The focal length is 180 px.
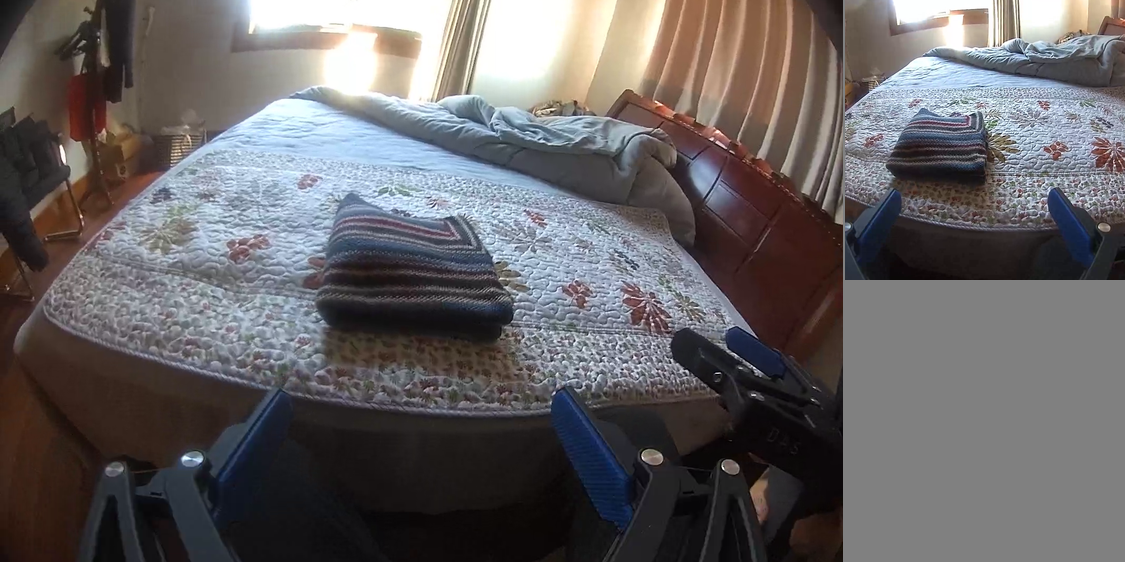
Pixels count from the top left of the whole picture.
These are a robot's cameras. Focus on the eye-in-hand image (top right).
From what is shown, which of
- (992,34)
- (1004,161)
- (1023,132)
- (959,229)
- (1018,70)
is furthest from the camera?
(992,34)

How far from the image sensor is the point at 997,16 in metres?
1.700

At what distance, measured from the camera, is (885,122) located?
27.28 inches

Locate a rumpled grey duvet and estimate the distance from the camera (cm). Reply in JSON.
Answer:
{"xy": [1062, 57], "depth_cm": 97.4}

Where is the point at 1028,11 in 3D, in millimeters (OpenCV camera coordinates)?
(549, -1553, 1717)

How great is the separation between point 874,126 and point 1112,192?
877 millimetres

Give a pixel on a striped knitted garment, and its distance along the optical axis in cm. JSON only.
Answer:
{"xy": [942, 146], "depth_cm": 42.8}

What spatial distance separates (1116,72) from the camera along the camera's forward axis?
846mm

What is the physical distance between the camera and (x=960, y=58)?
1.494m

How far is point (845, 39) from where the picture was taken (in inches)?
68.25

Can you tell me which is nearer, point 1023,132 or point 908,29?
point 1023,132

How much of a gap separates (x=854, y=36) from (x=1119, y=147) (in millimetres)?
3061

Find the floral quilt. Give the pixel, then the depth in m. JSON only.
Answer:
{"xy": [1062, 139], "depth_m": 0.535}

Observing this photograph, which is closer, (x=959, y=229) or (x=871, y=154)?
(x=959, y=229)

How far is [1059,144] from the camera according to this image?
515 mm

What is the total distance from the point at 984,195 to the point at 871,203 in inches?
11.05

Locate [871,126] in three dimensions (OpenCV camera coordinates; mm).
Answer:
(-493, -60, 668)

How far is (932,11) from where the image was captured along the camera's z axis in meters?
1.788

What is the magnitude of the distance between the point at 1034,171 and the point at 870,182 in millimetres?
439

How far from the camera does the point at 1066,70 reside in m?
0.989
